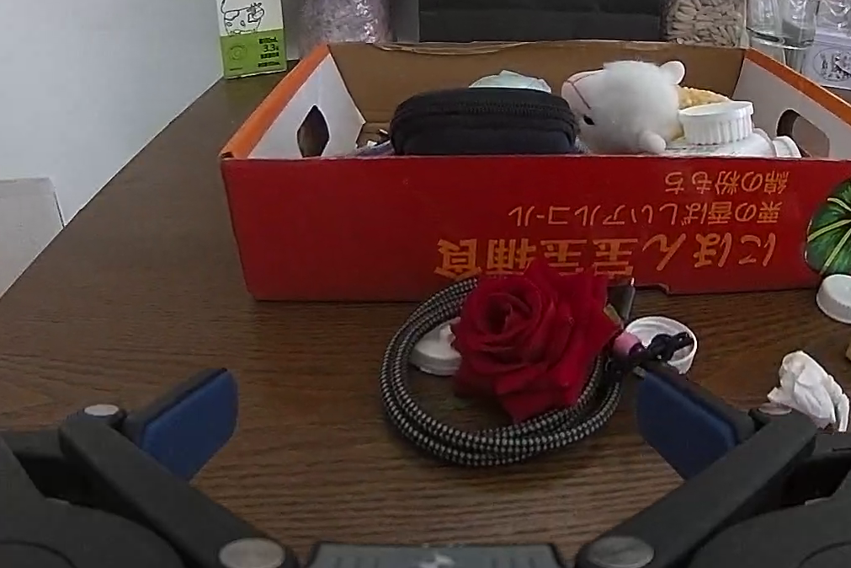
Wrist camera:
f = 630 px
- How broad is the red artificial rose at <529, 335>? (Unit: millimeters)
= 49
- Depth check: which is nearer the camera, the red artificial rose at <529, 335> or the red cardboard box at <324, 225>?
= red artificial rose
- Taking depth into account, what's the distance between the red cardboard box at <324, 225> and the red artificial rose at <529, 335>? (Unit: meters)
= 0.101
